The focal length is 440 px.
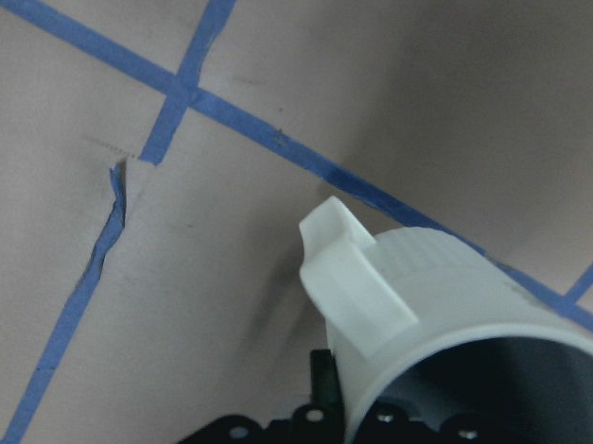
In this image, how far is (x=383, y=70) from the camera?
0.201m

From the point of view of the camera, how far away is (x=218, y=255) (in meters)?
0.229

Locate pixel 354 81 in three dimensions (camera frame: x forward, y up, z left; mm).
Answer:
(202, 65, -27)

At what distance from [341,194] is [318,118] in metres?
0.040

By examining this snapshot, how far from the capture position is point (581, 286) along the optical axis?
0.249 metres

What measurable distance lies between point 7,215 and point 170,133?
0.300 feet

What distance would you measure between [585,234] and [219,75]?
21.0 centimetres

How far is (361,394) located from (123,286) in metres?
0.160

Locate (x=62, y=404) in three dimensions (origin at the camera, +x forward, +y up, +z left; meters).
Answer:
(0.256, -0.107, 0.136)

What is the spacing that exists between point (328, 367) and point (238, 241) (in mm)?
100

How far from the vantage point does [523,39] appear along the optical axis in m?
0.200

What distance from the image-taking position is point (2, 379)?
248 millimetres

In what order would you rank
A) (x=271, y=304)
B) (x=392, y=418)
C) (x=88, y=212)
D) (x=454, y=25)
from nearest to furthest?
1. (x=392, y=418)
2. (x=454, y=25)
3. (x=88, y=212)
4. (x=271, y=304)

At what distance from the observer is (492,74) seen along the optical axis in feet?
0.671

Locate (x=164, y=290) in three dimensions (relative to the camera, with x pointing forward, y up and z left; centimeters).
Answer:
(23.4, -3.7, 7.1)

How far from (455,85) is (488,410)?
14.3 cm

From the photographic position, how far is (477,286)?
0.447 feet

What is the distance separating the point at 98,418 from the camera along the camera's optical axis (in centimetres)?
26.1

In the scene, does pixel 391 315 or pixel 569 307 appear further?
pixel 569 307

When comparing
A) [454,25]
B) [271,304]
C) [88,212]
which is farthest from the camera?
[271,304]

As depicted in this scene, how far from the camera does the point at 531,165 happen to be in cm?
22.2

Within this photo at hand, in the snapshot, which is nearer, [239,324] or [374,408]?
[374,408]
